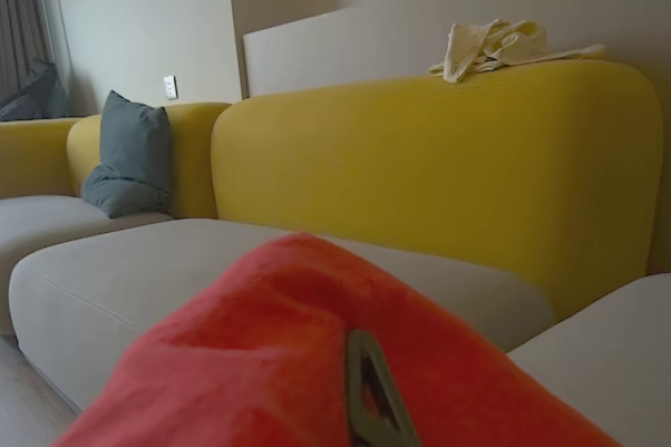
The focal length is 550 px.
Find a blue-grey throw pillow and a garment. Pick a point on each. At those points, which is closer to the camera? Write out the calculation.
Blue-grey throw pillow: pixel (127, 186), depth ~ 153.2 cm
Garment: pixel (494, 45), depth ~ 94.4 cm
Depths: 94.4 < 153.2
Closer to the camera: garment
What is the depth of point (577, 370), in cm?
54.9
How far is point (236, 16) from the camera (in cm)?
177.7
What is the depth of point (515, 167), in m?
0.85
